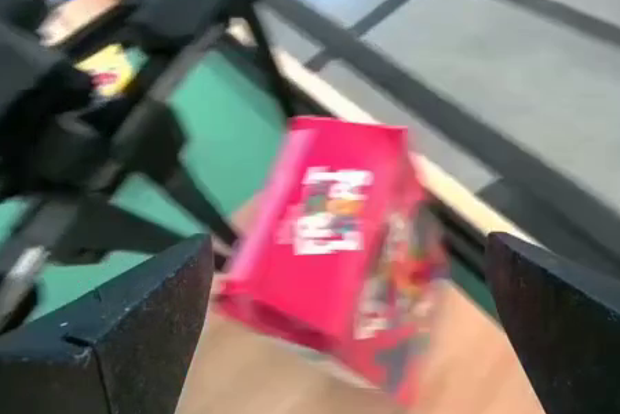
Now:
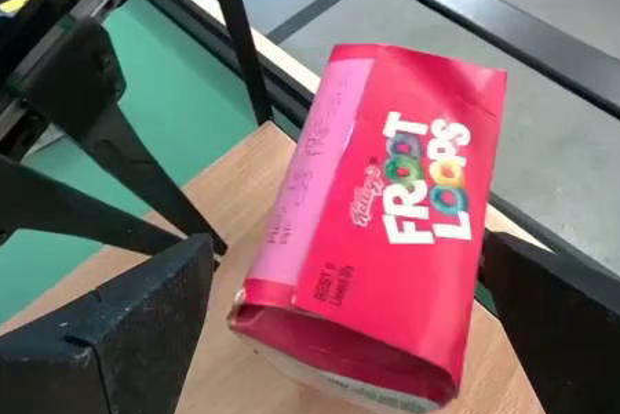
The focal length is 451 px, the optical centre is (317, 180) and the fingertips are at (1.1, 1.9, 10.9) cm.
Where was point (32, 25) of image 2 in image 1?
[125, 105]
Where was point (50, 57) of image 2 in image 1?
[140, 128]
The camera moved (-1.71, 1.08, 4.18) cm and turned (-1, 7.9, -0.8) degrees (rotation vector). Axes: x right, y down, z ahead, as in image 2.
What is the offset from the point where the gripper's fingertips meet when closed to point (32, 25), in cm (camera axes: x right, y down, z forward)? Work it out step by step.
Match in image 1: (125, 105)
Lens distortion: small
With the camera's turn undone = (125, 105) rotated by (1, -7.9, 0.8) degrees = (47, 88)
Parallax in y = 88 − 25 = 63 px
Pixels from centre = 88 − 180 = -92 px
Depth = (focal length × move down − pixels from centre × move ahead) ÷ parallax = (451 × 1.08 − (-92) × 4.18) ÷ 63 = (487.08 − (-384.56)) ÷ 63 = 871.64 ÷ 63 = 13.8 cm
Right of the camera = (x − centre x) × depth ÷ focal length = (32 − 317) × 13.8 ÷ 451 = -8.7 cm
Down from the camera = (y − centre y) × depth ÷ focal length = (25 − 180) × 13.8 ÷ 451 = -4.7 cm
Offset = (right, down, depth) − fingertips = (-8.7, -4.7, 13.8) − (1.1, 1.9, 10.9) = (-9.8, -6.6, 2.9) cm
Between the fingers? no
